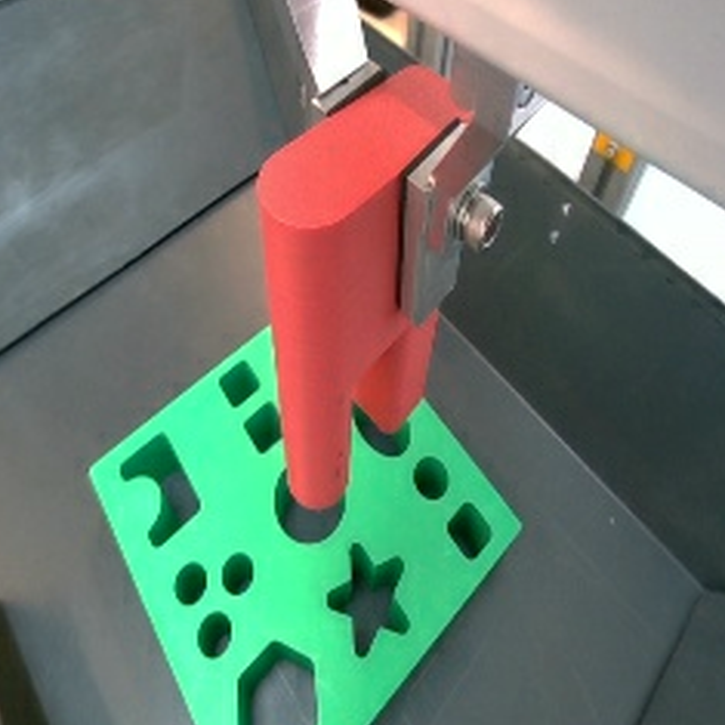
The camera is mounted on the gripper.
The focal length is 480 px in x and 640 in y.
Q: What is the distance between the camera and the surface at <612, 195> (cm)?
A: 40.5cm
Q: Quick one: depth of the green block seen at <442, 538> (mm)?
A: 348mm
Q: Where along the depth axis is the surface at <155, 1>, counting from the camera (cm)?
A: 43.0cm
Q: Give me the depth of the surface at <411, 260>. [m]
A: 0.119m
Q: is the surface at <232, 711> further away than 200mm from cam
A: yep
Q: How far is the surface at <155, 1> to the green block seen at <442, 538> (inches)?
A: 16.9in
